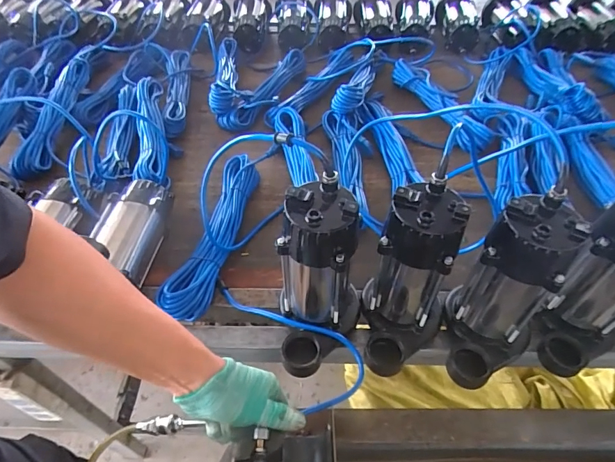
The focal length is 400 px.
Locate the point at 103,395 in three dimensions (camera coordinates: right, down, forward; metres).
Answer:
(-0.674, 0.543, 1.313)

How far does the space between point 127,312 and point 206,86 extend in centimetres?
80.1

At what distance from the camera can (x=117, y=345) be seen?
0.39 m

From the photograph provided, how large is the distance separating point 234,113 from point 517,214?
651 mm

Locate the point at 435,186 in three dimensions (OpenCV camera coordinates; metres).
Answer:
(0.147, -0.052, 0.457)

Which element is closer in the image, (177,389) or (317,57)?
(177,389)

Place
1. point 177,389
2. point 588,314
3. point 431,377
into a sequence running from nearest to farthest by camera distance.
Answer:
point 177,389, point 588,314, point 431,377

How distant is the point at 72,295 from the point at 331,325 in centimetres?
33.0

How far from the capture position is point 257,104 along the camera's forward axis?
2.928 ft

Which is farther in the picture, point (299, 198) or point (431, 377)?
point (431, 377)

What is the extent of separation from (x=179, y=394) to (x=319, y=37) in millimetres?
966

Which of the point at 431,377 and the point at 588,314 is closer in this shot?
the point at 588,314

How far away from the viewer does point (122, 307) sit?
1.268 ft

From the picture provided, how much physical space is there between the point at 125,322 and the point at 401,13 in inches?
47.22

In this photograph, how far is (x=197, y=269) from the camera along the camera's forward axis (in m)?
0.62

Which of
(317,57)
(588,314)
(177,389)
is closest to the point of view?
(177,389)

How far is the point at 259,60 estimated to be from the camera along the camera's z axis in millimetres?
1108

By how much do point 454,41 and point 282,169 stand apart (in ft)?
2.10

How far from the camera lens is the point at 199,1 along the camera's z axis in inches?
50.14

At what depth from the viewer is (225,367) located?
0.43 metres

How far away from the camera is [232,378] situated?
0.43m

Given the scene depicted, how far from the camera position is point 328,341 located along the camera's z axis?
22.18 inches

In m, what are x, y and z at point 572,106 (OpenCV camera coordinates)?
(0.561, -0.263, 0.844)
